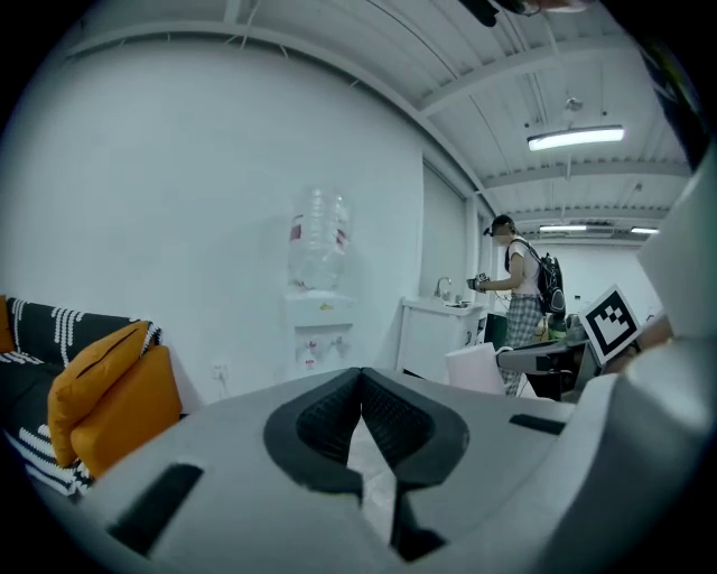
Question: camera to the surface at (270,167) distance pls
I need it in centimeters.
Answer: 78.1 cm

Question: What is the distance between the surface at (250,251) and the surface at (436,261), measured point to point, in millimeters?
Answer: 1929 mm

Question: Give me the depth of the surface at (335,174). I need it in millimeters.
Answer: 1008 mm

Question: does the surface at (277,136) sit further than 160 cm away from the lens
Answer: no

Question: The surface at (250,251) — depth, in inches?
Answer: 30.5 in

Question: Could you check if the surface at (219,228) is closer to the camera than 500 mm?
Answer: no

